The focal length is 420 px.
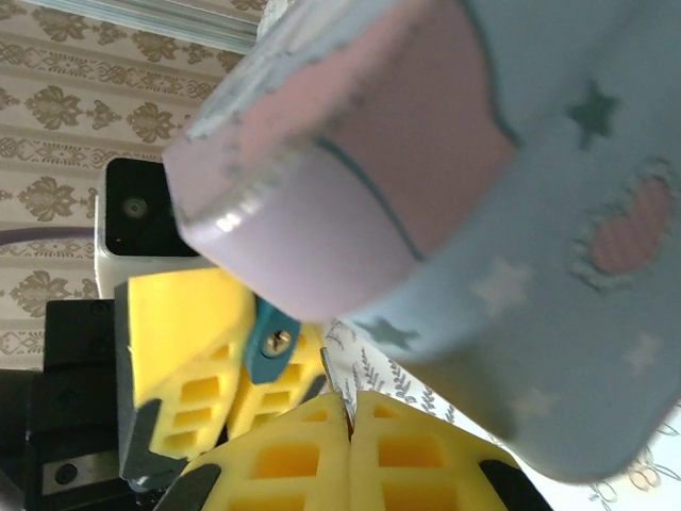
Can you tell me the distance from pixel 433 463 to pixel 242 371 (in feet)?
0.195

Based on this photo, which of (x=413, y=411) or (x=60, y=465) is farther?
(x=60, y=465)

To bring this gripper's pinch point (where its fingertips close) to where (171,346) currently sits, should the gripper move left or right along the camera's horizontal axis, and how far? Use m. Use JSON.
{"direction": "left", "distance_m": 0.042}

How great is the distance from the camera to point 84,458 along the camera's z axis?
0.137m

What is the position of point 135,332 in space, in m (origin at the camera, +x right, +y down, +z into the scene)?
(-0.052, 0.020, 0.104)

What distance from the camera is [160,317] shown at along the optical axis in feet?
0.338

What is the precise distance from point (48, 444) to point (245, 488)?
117 mm

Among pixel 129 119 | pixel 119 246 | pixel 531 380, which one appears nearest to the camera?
pixel 531 380

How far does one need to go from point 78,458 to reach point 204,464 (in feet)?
0.345

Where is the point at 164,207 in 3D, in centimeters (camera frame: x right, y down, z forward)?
(-7.7, -2.1, 17.8)

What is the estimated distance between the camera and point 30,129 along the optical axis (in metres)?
0.617

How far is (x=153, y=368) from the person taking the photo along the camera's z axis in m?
0.098

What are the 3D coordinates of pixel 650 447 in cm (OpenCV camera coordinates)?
(9.0, 5.7, 12.1)

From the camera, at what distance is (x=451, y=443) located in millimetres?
68

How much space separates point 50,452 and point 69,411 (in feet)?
0.045

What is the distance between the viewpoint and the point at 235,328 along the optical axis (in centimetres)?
9.7

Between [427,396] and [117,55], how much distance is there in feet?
2.403

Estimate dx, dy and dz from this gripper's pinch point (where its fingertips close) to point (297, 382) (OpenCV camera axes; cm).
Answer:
(-1.5, 0.2, 3.0)

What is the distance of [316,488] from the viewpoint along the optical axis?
0.188 ft

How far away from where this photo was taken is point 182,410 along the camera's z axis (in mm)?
108

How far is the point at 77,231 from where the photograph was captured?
0.634m

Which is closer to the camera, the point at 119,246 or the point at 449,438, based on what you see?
the point at 449,438

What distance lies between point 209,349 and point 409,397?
0.166 meters

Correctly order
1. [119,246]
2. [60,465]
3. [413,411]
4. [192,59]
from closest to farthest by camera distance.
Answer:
1. [413,411]
2. [60,465]
3. [119,246]
4. [192,59]

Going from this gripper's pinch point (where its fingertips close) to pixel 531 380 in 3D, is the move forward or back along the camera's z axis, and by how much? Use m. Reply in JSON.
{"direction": "back", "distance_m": 0.040}

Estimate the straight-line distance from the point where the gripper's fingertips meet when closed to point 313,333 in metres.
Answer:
0.027

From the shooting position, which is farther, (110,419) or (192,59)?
(192,59)
